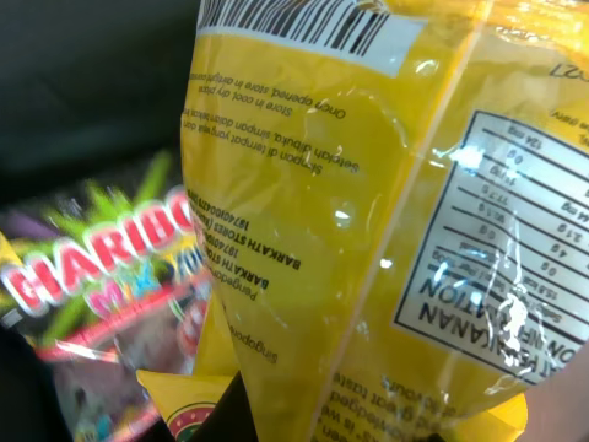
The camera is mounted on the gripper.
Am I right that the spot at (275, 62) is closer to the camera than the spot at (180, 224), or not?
yes
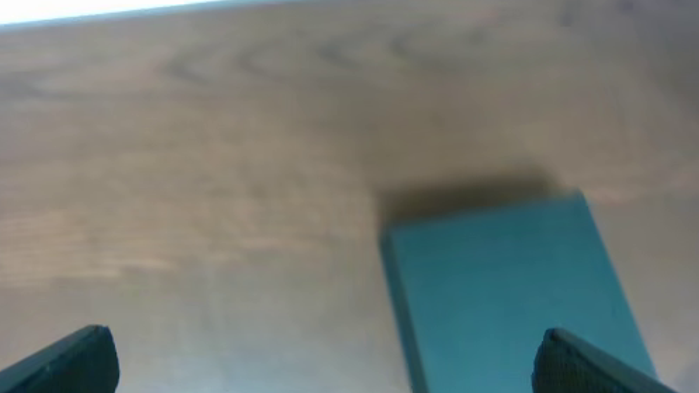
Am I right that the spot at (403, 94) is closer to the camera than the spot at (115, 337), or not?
no
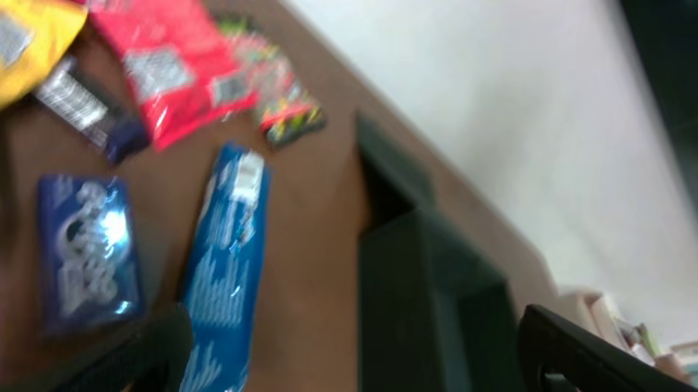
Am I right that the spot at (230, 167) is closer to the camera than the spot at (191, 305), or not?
no
